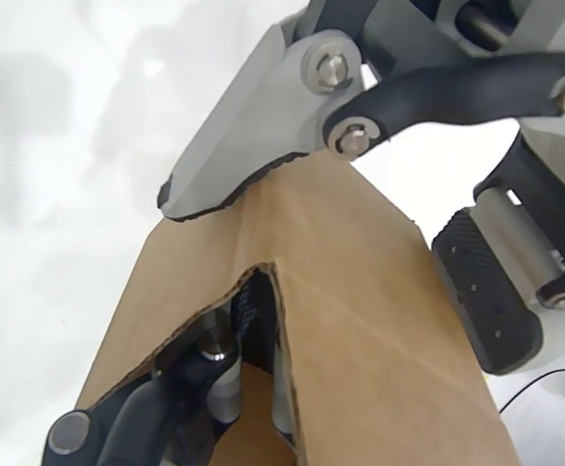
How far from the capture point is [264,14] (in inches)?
9.18

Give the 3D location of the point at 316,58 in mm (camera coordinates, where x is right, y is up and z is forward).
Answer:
(5, 31, 68)

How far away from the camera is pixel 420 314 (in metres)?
0.094

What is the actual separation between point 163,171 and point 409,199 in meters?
0.202

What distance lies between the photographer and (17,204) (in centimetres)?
21.0

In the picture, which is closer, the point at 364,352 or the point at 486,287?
the point at 364,352

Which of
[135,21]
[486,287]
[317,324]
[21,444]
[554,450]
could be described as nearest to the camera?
[317,324]

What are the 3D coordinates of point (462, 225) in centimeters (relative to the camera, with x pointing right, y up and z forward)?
(6.5, 0.3, 14.4)

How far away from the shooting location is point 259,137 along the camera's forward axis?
0.078m

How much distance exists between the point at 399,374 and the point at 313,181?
0.169ft

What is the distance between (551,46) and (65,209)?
0.238m

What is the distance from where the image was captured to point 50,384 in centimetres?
25.2

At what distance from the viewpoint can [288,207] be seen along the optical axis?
0.269ft

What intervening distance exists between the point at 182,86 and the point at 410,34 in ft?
0.593

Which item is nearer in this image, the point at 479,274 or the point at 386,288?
the point at 386,288

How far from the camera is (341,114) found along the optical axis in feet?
0.234

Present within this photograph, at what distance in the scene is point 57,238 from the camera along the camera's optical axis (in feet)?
0.738

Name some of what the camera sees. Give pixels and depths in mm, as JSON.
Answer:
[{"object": "carton", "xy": [383, 407], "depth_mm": 65}]
